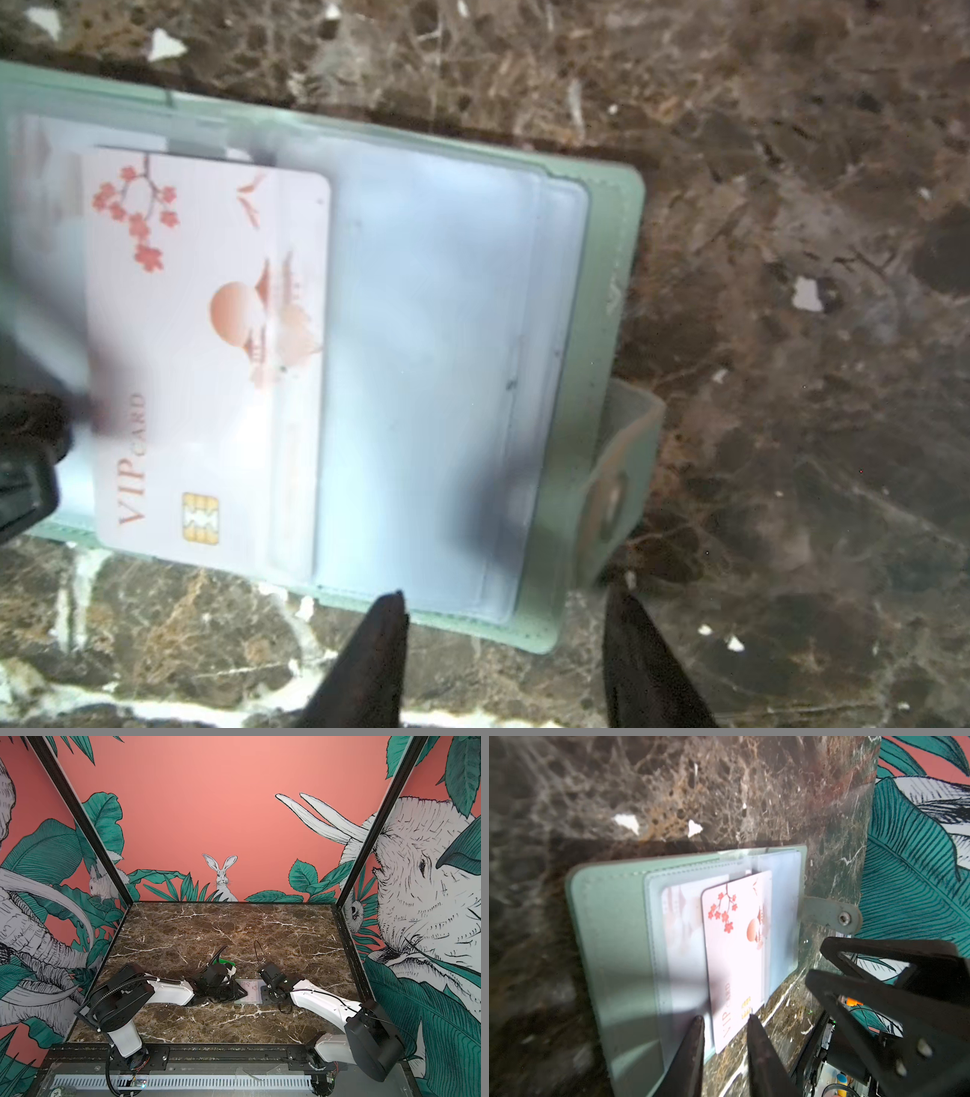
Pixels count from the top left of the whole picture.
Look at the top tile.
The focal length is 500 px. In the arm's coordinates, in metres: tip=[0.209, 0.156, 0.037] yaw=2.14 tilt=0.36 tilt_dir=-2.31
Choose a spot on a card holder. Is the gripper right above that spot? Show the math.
Card holder: at (596, 257)
Spot straight below the gripper: (504, 555)
Offset right in the picture: about 0.020 m
Offset up in the picture: about 0.063 m
Picture right, in the arm's axes = (cos(yaw), sin(yaw)) = (cos(2.14), sin(2.14)) = (-0.539, 0.842)
Picture up, in the arm's axes = (-sin(yaw), cos(yaw)) = (-0.842, -0.539)
Move = offset right * picture right + offset up * picture up = 0.020 * (-0.539, 0.842) + 0.063 * (-0.842, -0.539) = (-0.064, -0.017) m
Goal = tip + move = (0.209, 0.156) + (-0.064, -0.017) = (0.145, 0.139) m
Distance to move = sqrt((-0.064)^2 + (-0.017)^2) = 0.066 m
Lined up (within 0.02 m)? 0.066 >= 0.02, so no
